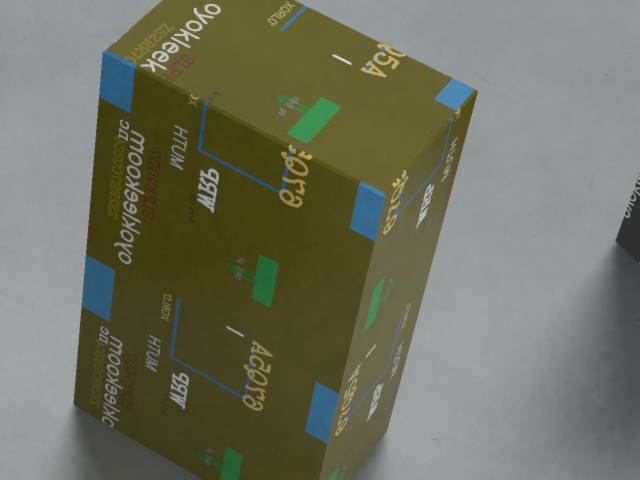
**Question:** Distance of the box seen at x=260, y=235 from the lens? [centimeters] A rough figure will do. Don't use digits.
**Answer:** fifty-nine centimetres

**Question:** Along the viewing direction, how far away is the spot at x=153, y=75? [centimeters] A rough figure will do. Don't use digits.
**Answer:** fifty-seven centimetres

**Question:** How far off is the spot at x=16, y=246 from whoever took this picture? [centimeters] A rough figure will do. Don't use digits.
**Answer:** seventy-four centimetres

